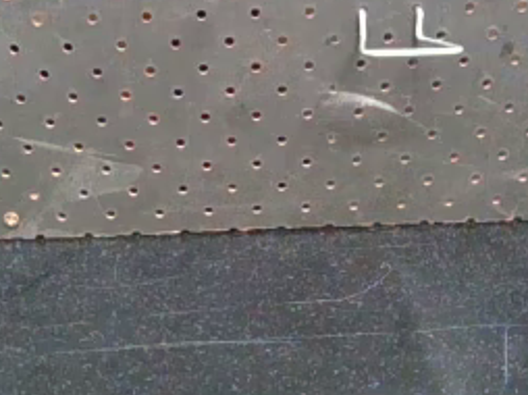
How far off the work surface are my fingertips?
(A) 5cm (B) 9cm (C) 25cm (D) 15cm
(D) 15cm
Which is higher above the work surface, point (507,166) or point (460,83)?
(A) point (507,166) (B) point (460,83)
(B) point (460,83)
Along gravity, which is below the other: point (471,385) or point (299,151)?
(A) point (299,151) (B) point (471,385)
(B) point (471,385)
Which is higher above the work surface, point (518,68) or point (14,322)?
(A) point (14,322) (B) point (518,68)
(B) point (518,68)
